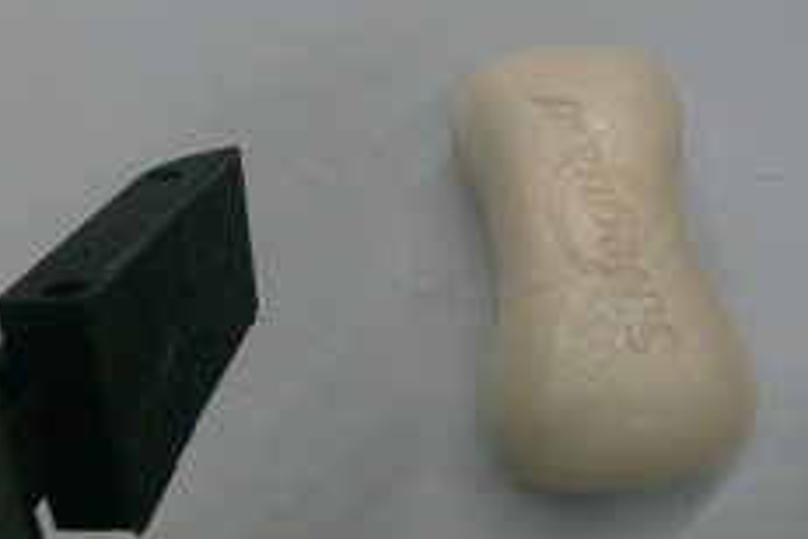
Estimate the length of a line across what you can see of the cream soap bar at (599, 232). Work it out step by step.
Physical size: about 9.0 cm
Opposite edges: (577, 47), (630, 489)
Size in pixels = sqrt((630 - 577)^2 + (489 - 47)^2) = 445 px
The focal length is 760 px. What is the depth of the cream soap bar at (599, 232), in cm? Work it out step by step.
Depth = focal length * physical size / size in pixels = 760 * 9.0 / 445 = 15.4 cm
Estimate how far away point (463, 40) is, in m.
0.202
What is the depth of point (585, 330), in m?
0.136
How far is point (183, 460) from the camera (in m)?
0.155
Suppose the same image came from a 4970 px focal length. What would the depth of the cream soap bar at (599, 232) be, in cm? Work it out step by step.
Depth = focal length * physical size / size in pixels = 4970 * 9.0 / 445 = 100.5 cm
